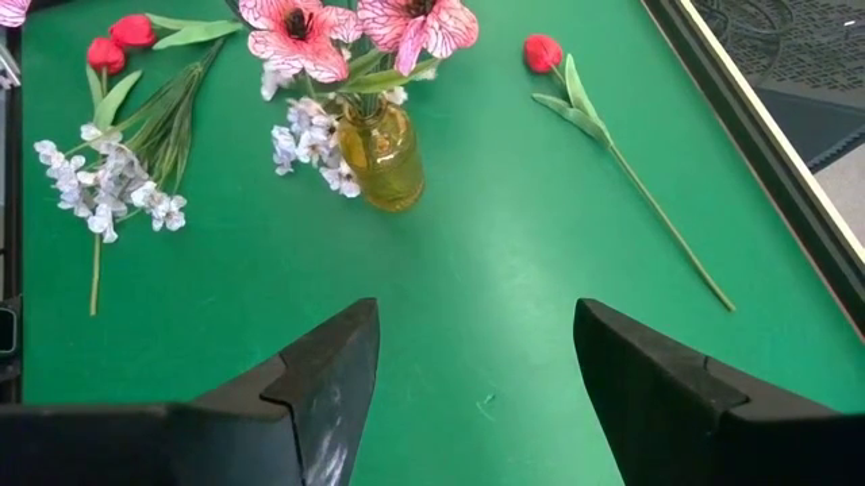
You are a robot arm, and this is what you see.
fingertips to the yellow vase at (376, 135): 10.2 in.
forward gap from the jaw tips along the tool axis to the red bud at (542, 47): 15.8 in.
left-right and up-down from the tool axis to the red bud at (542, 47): Right by 3.8 in, up by 3.6 in.
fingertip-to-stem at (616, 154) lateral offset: Right by 6.5 in.
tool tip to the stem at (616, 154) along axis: 13.3 in.
